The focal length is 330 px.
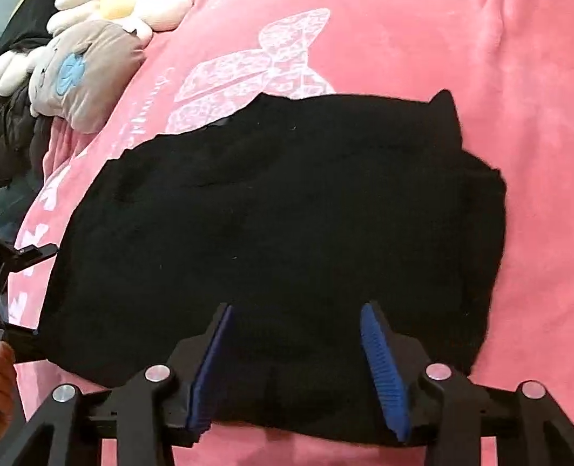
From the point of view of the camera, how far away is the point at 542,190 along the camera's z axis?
182 millimetres

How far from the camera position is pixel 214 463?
0.186m

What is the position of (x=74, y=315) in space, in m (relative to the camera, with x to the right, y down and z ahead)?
(-0.211, 0.083, 0.274)

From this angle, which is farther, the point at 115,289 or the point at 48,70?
the point at 48,70

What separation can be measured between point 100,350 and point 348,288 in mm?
216

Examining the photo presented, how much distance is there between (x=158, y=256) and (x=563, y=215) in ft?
1.017

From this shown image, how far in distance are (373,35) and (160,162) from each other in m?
0.273

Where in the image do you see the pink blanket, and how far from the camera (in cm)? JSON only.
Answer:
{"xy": [569, 116], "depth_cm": 20.9}

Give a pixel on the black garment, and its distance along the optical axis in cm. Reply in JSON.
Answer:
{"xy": [288, 218], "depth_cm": 22.6}

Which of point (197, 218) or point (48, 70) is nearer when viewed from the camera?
point (197, 218)

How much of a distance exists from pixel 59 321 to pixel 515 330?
0.394 m

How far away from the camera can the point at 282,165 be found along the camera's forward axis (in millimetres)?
249

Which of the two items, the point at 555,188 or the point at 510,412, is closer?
the point at 510,412

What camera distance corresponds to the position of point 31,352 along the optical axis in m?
0.271

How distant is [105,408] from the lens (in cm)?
6.9

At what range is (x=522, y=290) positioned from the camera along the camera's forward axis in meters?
0.160

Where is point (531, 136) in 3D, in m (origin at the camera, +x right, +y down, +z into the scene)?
(0.193, -0.075, 0.202)

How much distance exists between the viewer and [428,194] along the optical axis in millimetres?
190

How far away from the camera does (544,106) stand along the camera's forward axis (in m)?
0.215
